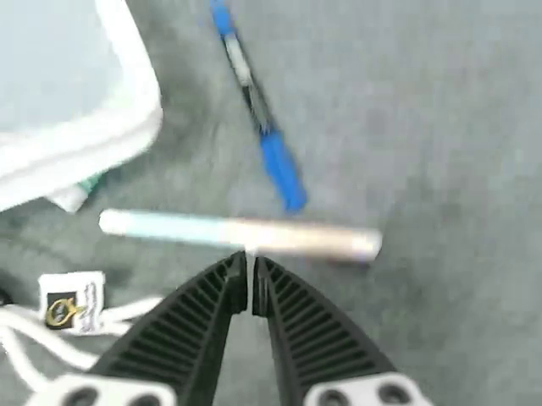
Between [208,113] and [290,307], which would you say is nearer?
[290,307]

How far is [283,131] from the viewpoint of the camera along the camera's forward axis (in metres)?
0.22

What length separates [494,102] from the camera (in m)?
0.22

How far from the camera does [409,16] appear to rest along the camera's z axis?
24.3 centimetres

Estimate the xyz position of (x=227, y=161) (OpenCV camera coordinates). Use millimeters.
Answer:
(-28, -24, 212)

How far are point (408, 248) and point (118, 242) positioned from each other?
0.489ft

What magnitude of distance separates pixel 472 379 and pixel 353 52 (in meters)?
0.19

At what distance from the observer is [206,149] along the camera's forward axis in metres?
0.21

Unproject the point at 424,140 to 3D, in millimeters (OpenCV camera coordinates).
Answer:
(83, -35, 216)

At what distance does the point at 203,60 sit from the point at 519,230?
202 millimetres

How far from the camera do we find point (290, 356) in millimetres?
89

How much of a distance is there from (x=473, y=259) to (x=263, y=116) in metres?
0.14

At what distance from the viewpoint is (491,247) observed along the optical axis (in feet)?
0.65

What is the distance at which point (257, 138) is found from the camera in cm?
21.6

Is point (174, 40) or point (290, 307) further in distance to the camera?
point (174, 40)

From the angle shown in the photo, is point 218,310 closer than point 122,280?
Yes

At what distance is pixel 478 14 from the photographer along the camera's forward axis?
24.4 centimetres

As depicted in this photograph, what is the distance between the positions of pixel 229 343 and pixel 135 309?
0.05 m

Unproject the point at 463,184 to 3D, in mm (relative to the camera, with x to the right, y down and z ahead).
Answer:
(101, -10, 208)

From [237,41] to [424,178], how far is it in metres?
0.14

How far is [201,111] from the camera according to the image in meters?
0.22
